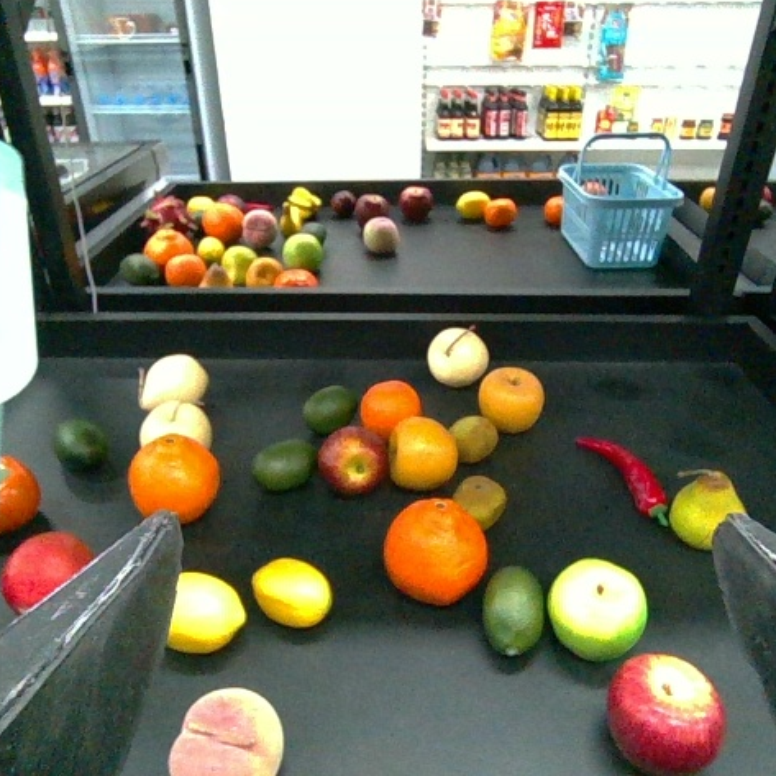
Straight-line distance, the pale-yellow lemon @ (205, 612) to the red apple @ (666, 711)? A rough figure will do. Write numbers in words.
thirty-seven centimetres
Determine the physical width of the deeper golden lemon @ (292, 591). A rough figure will do. Write numbers in words.
seven centimetres
Can you tell me which is farther away, the deeper golden lemon @ (292, 591) or the red chili?
the red chili
